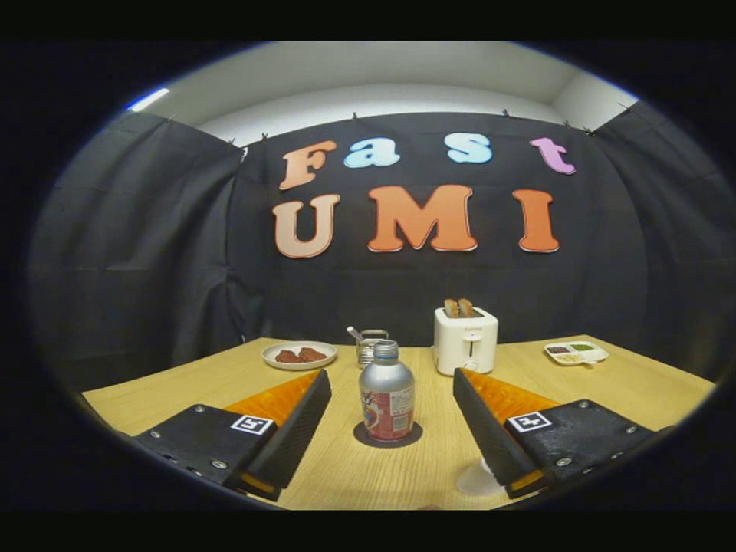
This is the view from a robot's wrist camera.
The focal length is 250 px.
1. Order the spot at x=398, y=252 and the spot at x=324, y=119 by distance to the camera: which is closest? Reply in plain English.
The spot at x=398, y=252.
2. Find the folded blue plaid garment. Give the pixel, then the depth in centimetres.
There isn't a folded blue plaid garment in this view.
3. State how much farther from the camera the spot at x=356, y=326 is than the spot at x=239, y=417. Reply in plain English.
The spot at x=356, y=326 is farther by 92.3cm.
4. Does the photo show a bottle? True or false?
True.
5. Is there a dark coaster in this image? True or false?
True.
